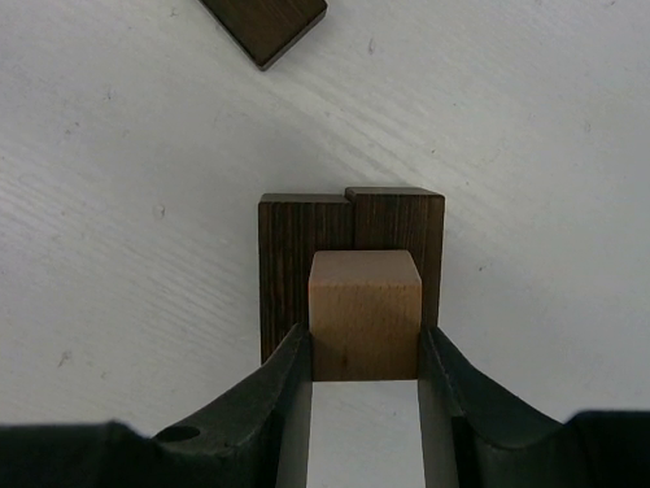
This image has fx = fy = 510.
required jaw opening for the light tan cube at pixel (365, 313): 2.9 cm
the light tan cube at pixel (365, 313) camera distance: 13.2 cm
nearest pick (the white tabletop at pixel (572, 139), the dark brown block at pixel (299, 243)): The dark brown block
